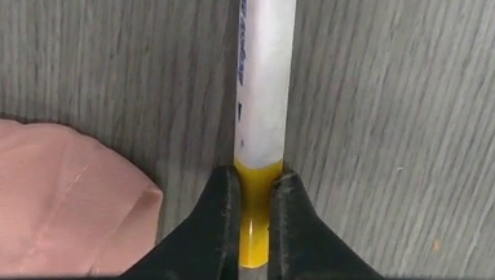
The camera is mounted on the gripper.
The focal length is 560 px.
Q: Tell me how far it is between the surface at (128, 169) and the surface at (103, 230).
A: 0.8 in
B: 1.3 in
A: A
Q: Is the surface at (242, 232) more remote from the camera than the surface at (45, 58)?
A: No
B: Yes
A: A
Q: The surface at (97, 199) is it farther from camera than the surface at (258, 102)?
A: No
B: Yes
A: B
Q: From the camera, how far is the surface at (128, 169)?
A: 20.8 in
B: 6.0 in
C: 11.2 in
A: B
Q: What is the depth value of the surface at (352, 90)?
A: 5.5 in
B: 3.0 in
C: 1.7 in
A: A
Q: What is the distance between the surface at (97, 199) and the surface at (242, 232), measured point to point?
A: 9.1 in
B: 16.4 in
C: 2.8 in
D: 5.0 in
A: C
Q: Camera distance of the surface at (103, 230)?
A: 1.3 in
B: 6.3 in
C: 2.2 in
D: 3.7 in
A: B
